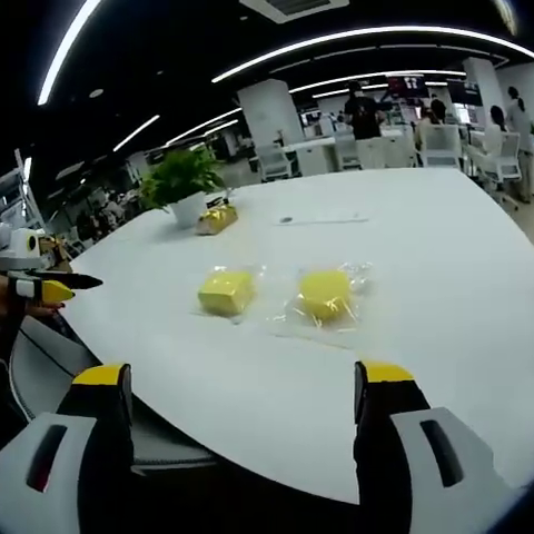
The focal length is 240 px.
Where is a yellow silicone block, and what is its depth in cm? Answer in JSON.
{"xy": [226, 294], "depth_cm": 39.3}
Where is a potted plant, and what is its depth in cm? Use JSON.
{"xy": [179, 184], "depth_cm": 86.2}
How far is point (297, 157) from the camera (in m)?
3.055
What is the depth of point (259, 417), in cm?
22.3
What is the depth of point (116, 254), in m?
1.099
